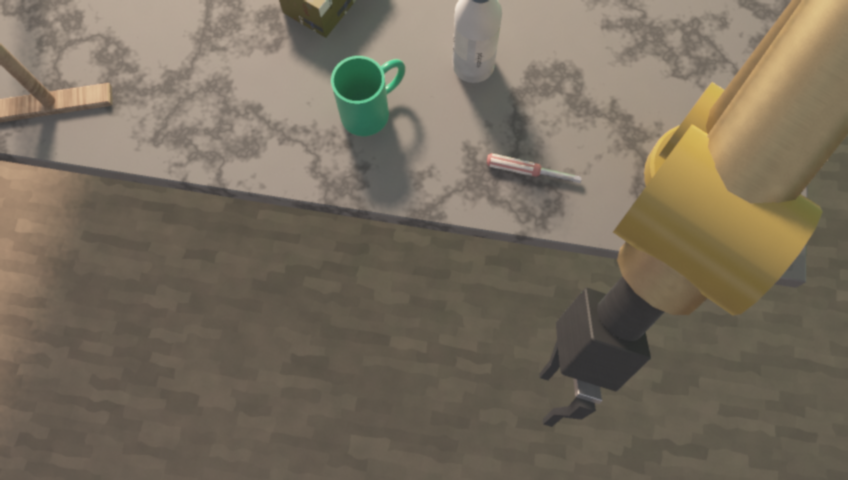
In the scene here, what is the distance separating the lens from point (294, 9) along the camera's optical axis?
100.1cm

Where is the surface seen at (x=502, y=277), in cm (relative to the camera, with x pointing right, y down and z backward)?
(18.6, 8.9, -175.8)

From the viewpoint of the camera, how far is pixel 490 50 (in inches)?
36.70

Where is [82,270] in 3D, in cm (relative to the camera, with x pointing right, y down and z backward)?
(-81.7, 7.3, -177.5)

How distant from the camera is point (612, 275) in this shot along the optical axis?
175.6cm

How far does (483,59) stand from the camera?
3.098ft

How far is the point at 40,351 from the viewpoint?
5.632 ft

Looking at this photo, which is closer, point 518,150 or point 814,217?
point 814,217

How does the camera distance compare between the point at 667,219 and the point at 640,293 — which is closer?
the point at 667,219

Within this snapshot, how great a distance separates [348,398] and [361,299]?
0.755 ft

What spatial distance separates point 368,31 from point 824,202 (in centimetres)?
132.4

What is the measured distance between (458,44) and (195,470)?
1.17 metres

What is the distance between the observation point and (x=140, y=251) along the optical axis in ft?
5.87

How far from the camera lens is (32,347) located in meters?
1.72

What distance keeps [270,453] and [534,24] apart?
1.10m

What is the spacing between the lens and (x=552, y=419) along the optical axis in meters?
0.70

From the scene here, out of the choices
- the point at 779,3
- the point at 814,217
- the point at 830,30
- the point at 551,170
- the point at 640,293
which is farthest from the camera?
the point at 779,3
